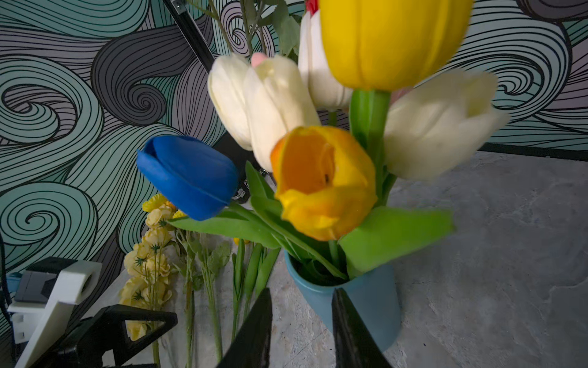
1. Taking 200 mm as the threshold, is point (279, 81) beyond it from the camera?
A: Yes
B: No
B
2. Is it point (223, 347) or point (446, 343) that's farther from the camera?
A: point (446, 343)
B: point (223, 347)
B
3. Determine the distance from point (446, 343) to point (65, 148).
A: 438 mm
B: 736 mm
B
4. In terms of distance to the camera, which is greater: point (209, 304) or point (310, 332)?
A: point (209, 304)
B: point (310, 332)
A
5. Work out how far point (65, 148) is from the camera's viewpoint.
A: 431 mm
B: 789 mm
A
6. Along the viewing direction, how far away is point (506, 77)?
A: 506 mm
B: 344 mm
B
